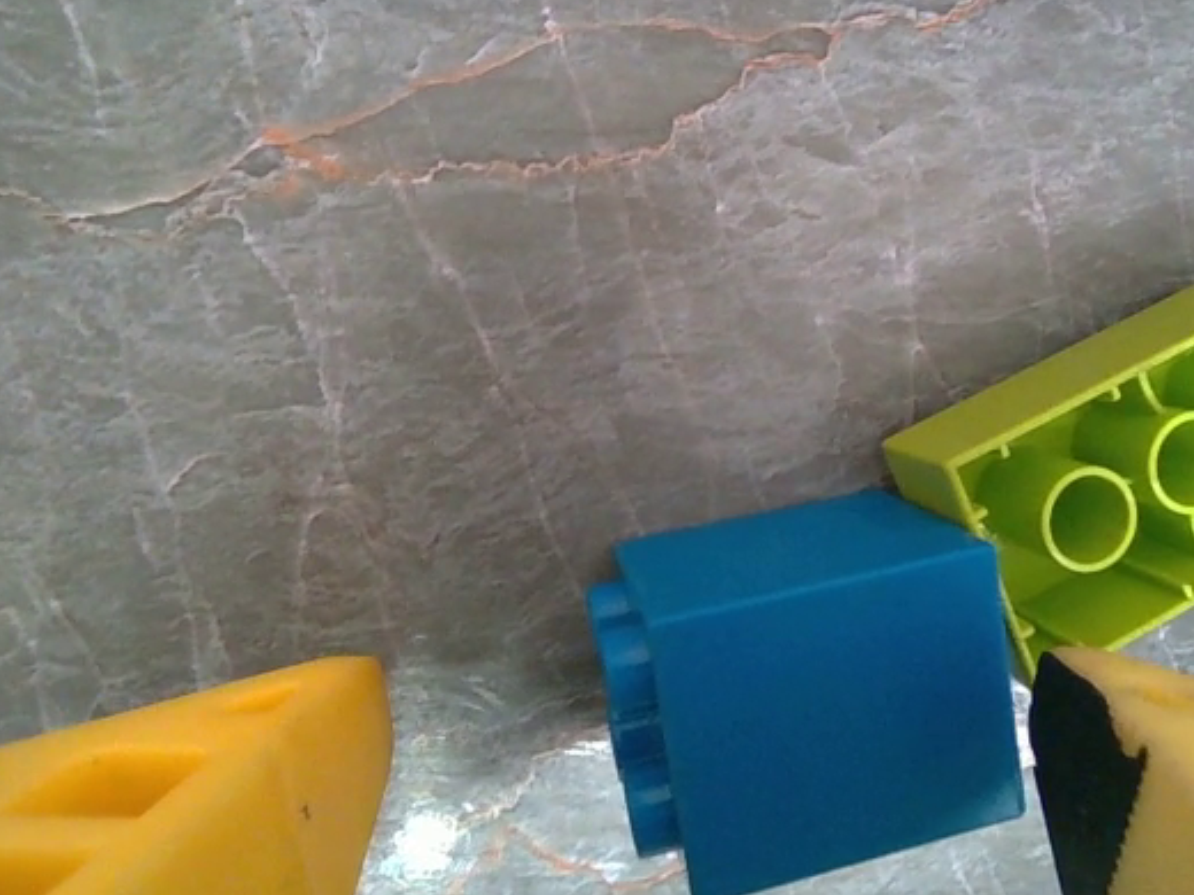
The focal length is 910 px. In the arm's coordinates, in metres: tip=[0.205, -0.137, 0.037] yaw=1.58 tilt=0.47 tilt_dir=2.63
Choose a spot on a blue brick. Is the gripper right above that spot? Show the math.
Blue brick: pixel (804, 717)
Spot straight below the gripper: (703, 698)
Error right in the image ≈ 0.011 m
Error up in the image ≈ -0.002 m
Image right, in the arm's axes = (cos(yaw), sin(yaw)) = (cos(1.58), sin(1.58)) = (-0.009, 1.000)
Image up, in the arm's axes = (-sin(yaw), cos(yaw)) = (-1.000, -0.009)
Move = error right * image right + error up * image up = 0.011 * (-0.009, 1.000) + (-0.002) * (-1.000, -0.009) = (0.002, 0.011) m
Goal = tip + move = (0.205, -0.137) + (0.002, 0.011) = (0.207, -0.126) m
Length of the move = sqrt(0.002^2 + 0.011^2) = 0.011 m
Lined up (within 0.02 m)? 0.011 < 0.02, so yes
